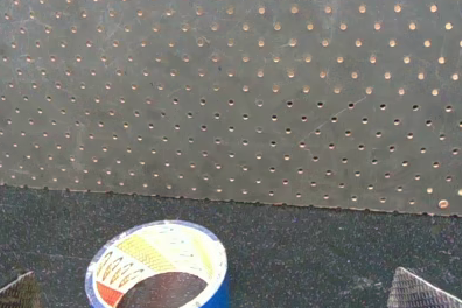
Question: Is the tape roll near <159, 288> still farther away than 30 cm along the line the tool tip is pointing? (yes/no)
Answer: no

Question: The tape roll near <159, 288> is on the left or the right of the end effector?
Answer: left

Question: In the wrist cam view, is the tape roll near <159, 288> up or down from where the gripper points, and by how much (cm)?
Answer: 15.4 cm down

